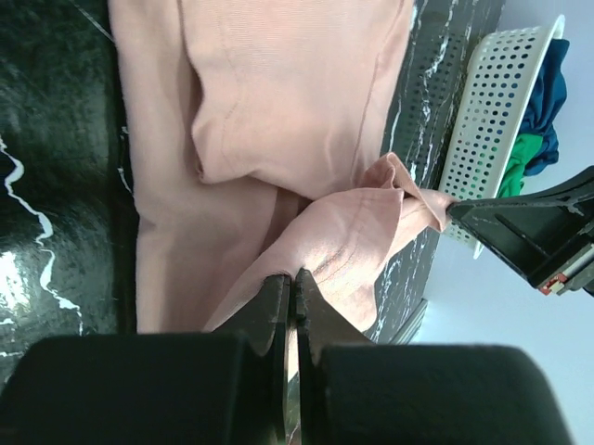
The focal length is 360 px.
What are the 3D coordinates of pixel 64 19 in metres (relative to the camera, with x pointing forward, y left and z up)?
(0.116, 0.076, 0.067)

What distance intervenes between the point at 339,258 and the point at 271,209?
0.059 m

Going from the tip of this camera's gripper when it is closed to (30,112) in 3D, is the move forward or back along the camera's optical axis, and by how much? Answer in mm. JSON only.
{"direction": "back", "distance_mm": 33}

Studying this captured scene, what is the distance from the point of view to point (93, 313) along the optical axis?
159 mm

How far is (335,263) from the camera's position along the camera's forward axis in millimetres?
177

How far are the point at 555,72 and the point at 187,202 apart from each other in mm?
603

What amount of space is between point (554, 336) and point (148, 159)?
0.840 meters

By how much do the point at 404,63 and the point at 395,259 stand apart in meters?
0.282

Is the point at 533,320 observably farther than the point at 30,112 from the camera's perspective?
Yes

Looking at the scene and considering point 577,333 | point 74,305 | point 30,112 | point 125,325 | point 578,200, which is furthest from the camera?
point 577,333

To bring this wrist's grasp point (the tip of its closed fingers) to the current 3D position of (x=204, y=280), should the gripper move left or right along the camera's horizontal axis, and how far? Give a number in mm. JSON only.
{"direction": "left", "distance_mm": 47}

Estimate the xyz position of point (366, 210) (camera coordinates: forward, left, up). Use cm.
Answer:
(19.8, -3.7, 0.8)

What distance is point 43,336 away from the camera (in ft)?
0.475

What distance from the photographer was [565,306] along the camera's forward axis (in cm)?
68.5

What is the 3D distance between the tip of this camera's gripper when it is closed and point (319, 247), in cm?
2.2

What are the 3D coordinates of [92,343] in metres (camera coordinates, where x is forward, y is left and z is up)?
(0.033, 0.019, -0.011)

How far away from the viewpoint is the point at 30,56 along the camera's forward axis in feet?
0.368

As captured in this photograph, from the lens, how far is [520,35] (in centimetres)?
46.1

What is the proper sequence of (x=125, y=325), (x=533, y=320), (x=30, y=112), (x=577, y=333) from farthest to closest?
1. (x=533, y=320)
2. (x=577, y=333)
3. (x=125, y=325)
4. (x=30, y=112)

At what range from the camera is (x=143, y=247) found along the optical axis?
6.21 inches

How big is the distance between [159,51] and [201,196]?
6.4 centimetres

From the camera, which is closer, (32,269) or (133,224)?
(32,269)

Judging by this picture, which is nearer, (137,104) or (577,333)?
(137,104)

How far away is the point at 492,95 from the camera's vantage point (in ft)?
1.582

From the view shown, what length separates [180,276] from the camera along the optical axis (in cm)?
17.6

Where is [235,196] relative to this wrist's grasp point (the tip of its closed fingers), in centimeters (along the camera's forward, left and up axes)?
(4.3, 3.2, 3.5)

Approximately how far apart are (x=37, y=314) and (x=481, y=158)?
52.9 centimetres
